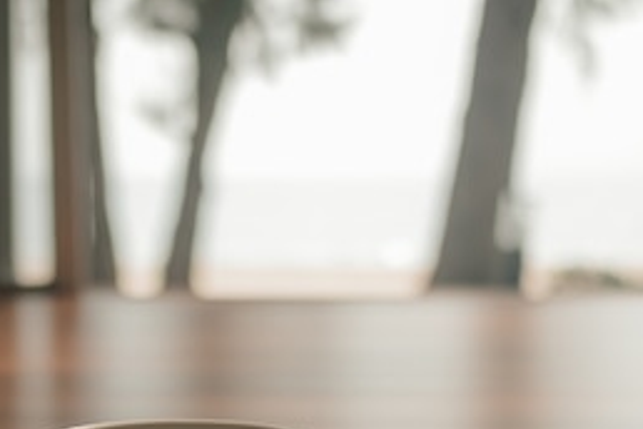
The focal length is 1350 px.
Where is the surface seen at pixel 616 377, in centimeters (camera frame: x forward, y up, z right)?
(123, -15, 26)

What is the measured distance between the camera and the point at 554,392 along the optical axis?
113cm

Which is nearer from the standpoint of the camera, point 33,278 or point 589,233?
point 33,278

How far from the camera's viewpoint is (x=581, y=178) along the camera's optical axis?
69.0 ft

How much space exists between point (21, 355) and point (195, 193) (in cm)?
573

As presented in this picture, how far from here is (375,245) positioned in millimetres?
17309

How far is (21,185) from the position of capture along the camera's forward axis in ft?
10.5

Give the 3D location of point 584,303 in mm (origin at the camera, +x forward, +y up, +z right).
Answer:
(1840, -119, 350)

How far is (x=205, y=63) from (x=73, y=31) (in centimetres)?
401

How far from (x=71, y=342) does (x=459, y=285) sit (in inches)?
184

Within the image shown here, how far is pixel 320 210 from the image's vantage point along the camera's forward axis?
1891 cm

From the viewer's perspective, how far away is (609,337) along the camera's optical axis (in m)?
1.50

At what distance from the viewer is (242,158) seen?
1782cm

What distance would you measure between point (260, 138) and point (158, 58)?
8.23m

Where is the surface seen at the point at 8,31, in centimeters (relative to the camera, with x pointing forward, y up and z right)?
(311, 43, -73)

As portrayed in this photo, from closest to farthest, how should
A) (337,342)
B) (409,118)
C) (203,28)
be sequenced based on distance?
(337,342)
(203,28)
(409,118)

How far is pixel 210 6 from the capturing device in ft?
22.3

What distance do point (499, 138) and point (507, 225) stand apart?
406 millimetres

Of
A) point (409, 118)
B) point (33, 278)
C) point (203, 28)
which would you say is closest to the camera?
point (33, 278)

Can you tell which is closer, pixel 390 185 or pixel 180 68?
pixel 180 68

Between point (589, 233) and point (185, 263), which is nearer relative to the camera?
point (185, 263)

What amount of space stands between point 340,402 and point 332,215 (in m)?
17.7

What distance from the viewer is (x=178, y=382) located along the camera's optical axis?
3.86 feet
